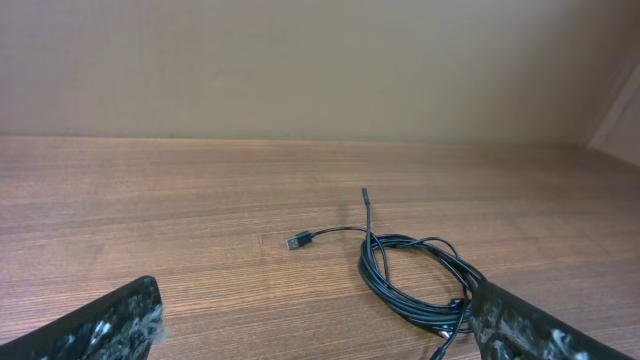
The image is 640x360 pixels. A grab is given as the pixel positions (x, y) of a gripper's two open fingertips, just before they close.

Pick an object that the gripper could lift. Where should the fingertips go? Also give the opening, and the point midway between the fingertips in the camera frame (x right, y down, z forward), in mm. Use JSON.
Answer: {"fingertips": [[291, 232], [310, 253]], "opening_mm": 40, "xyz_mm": [-23, 71, 376]}

